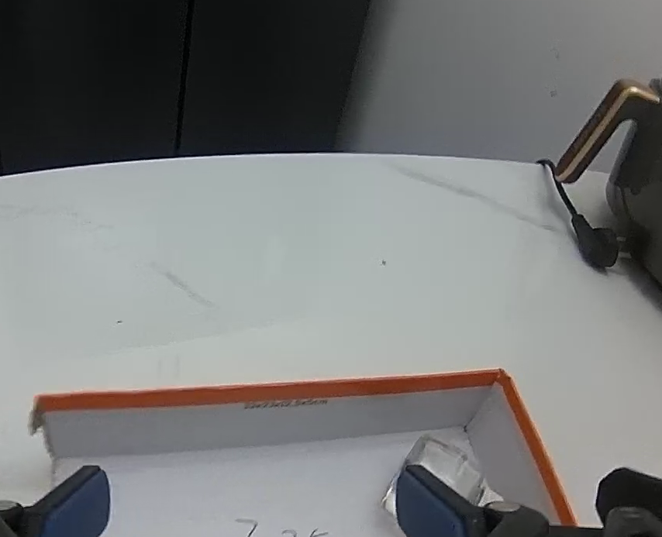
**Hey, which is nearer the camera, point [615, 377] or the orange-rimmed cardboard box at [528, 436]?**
The closer one is the orange-rimmed cardboard box at [528, 436].

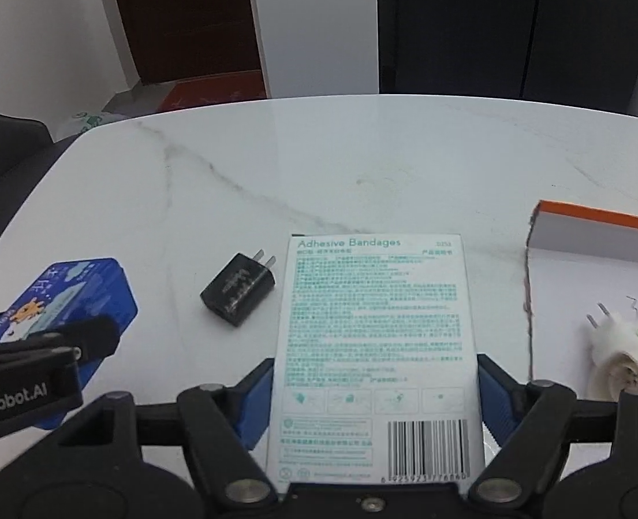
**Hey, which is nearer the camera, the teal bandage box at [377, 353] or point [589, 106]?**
The closer one is the teal bandage box at [377, 353].

